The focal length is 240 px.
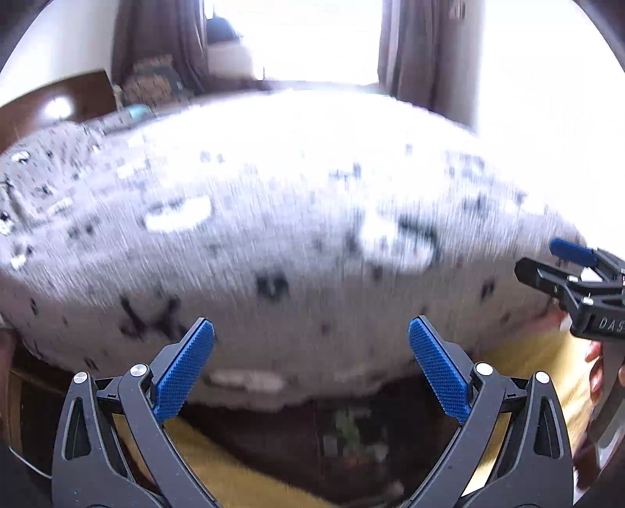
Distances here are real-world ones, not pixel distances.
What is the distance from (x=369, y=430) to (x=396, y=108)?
1228 mm

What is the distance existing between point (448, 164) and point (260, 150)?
39.7cm

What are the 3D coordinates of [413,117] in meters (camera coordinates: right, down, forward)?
(0.409, -0.550, 0.815)

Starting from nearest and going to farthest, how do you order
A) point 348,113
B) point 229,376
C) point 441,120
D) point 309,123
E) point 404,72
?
1. point 229,376
2. point 309,123
3. point 348,113
4. point 441,120
5. point 404,72

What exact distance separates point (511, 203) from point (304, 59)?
6.349 ft

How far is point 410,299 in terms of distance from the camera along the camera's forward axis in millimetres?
220

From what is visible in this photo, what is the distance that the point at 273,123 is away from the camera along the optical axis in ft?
1.979

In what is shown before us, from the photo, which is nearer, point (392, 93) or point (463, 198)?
point (463, 198)

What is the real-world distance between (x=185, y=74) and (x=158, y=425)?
1.923m

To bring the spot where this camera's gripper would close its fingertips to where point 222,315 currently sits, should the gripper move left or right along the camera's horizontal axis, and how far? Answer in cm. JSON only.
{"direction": "left", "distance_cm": 8.1}

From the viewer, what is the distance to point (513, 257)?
0.241 meters

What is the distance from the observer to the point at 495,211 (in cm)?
30.2

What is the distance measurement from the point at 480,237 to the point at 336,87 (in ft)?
5.787

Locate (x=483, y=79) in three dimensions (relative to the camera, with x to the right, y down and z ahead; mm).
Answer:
(1200, -1215, 1042)

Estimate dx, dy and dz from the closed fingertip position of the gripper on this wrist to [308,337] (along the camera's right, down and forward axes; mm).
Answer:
(-4, 45, 83)

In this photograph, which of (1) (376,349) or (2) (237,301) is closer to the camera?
(2) (237,301)

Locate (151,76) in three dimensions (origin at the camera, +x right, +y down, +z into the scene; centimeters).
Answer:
(-110.9, -119.8, 102.3)

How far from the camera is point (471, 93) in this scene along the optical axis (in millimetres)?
1206

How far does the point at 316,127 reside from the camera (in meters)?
0.570

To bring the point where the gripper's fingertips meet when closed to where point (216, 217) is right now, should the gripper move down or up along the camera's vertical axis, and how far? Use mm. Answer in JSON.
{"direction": "up", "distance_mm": 74}

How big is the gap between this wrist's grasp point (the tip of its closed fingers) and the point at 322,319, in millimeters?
85

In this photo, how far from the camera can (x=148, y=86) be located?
1.053m

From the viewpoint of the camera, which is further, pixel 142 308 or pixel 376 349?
pixel 376 349

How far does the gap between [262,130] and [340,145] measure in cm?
22.2

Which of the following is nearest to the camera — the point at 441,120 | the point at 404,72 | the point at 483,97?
the point at 441,120

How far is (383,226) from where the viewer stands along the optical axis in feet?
0.833

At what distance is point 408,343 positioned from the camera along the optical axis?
0.248 meters
